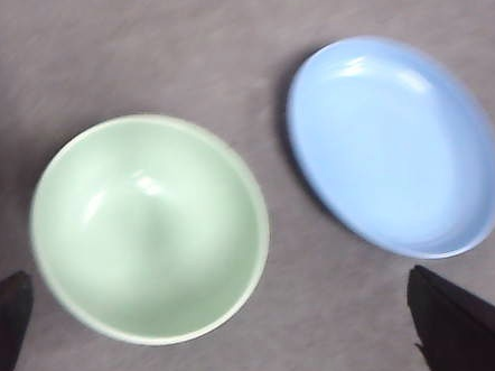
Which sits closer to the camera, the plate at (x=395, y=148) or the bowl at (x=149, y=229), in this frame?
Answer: The bowl, I think.
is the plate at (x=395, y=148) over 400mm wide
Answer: no
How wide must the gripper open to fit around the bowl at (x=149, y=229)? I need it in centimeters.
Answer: 13.9cm
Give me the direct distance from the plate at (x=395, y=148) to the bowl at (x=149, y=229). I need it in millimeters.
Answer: Straight line: 230mm.
